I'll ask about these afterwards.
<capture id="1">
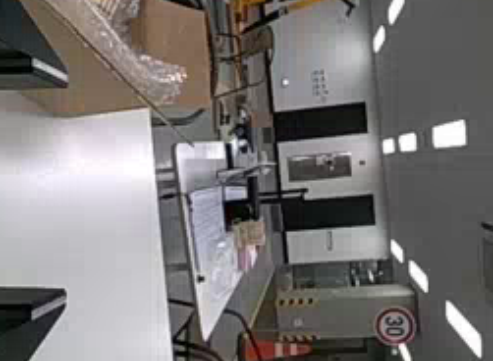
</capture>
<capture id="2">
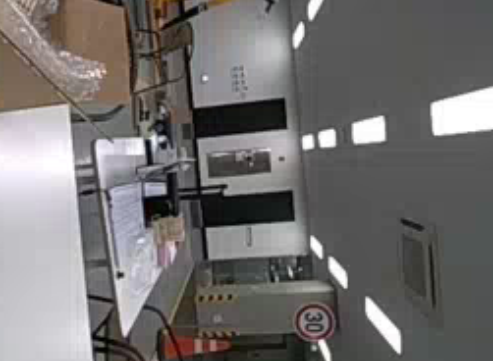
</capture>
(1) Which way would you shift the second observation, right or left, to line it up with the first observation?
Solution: right
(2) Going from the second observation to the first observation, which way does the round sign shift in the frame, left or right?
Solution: right
